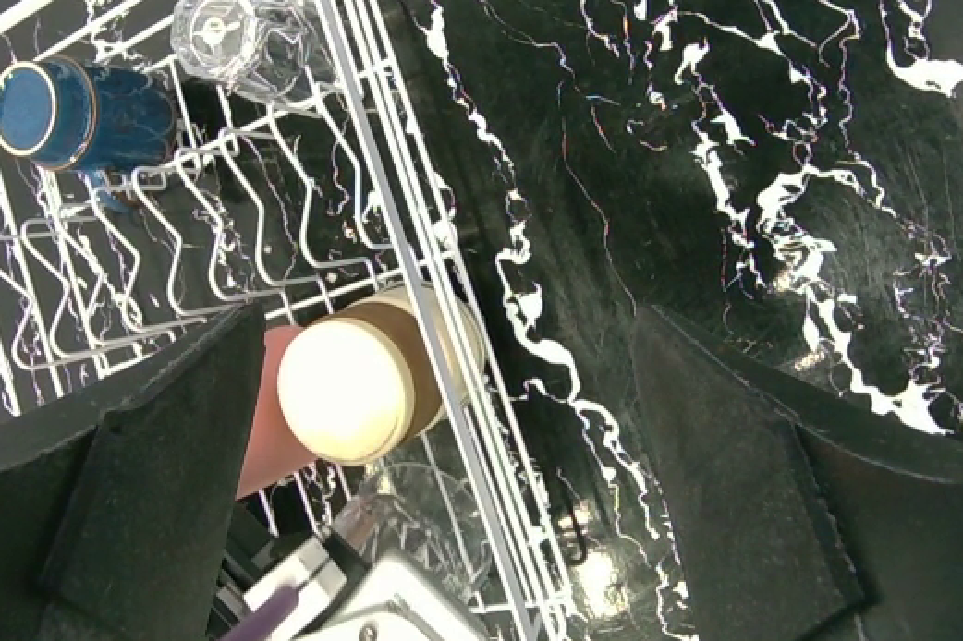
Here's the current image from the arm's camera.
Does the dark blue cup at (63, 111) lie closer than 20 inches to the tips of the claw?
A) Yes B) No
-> A)
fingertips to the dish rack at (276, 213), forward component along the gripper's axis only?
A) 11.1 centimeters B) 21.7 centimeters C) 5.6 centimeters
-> B)
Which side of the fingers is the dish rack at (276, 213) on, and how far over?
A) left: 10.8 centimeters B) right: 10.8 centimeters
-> A)
